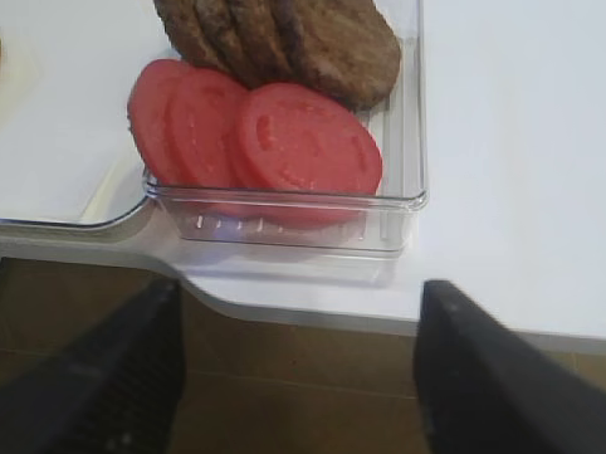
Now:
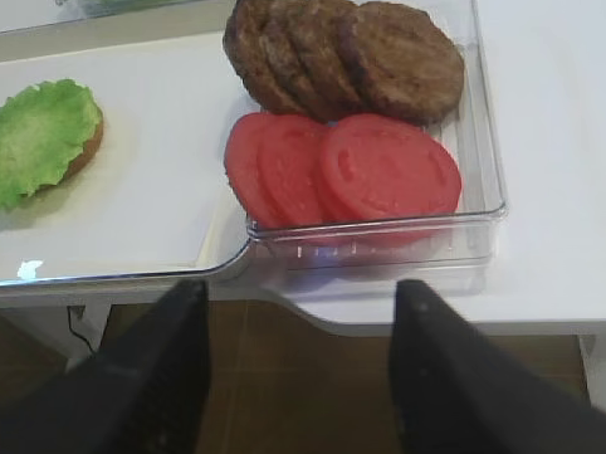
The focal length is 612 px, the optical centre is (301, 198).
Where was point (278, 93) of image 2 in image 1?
[201, 45]
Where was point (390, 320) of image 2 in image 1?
[287, 304]
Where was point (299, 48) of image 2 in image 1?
[232, 0]
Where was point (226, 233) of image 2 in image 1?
[122, 188]
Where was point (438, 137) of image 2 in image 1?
[365, 123]
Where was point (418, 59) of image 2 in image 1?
[355, 39]
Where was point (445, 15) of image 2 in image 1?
[389, 2]
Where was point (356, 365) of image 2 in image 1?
[247, 366]
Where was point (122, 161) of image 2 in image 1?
[15, 98]
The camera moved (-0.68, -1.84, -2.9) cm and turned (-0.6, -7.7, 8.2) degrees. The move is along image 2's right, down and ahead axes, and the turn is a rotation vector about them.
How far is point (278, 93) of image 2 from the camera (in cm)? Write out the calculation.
In image 1: (201, 45)
Lens distortion: small
With the camera's turn undone = (201, 45) rotated by (0.6, 7.7, -8.2) degrees = (263, 50)
Parallax in y = 50 - 93 = -43 px
Pixels from centre = 50 - 198 = -148 px
Depth = (focal length × move down - pixels from centre × move ahead) / parallax = (612 × (-1.84) - (-148) × (-2.9)) / (-43) = (-1126.08 - 429.2) / (-43) = -1555.28 / (-43) = 36.2 cm
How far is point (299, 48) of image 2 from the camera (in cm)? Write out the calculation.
In image 1: (232, 0)
Lens distortion: small
With the camera's turn undone = (232, 0) rotated by (0.6, 7.7, -8.2) degrees = (286, 1)
Parallax in y = 1 - 48 = -47 px
Pixels from centre = 1 - 198 = -197 px
Depth = (focal length × move down - pixels from centre × move ahead) / parallax = (612 × (-1.84) - (-197) × (-2.9)) / (-47) = (-1126.08 - 571.3) / (-47) = -1697.38 / (-47) = 36.1 cm
